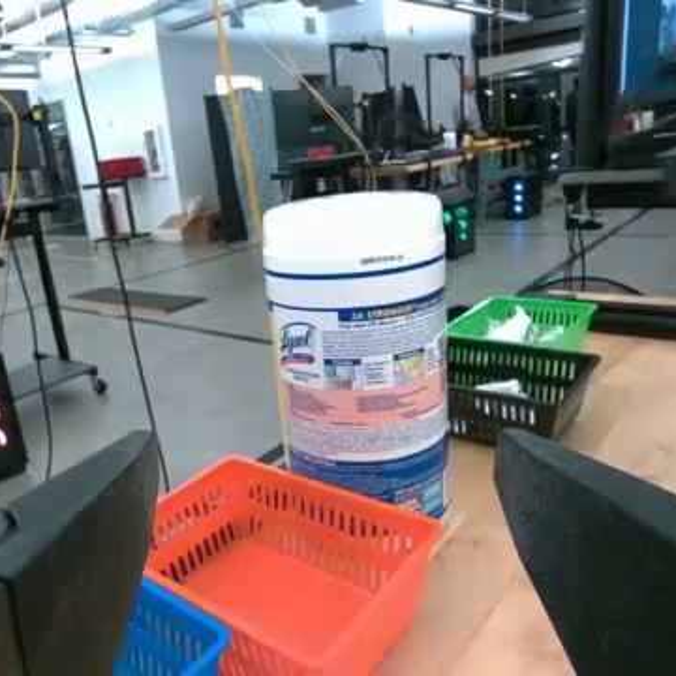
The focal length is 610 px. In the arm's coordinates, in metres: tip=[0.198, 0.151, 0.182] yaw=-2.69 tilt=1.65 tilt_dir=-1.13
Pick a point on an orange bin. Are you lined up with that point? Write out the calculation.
Orange bin: at (297, 556)
Going straight down, the gripper lands: below the image
Gap right in the image ≈ -0.015 m
Gap up in the image ≈ 0.226 m
Image right, in the arm's axes = (cos(yaw), sin(yaw)) = (cos(-2.69), sin(-2.69)) = (-0.900, -0.436)
Image up, in the arm's axes = (-sin(yaw), cos(yaw)) = (0.436, -0.900)
Move = gap right × image right + gap up × image up = -0.015 × (-0.900, -0.436) + 0.226 × (0.436, -0.900) = (0.112, -0.197) m
Goal = tip + move = (0.198, 0.151) + (0.112, -0.197) = (0.310, -0.046) m
Length of the move = √(0.112² + (-0.197)²) = 0.227 m
Lined up (within 0.02 m)? 0.227 ≥ 0.02, so no
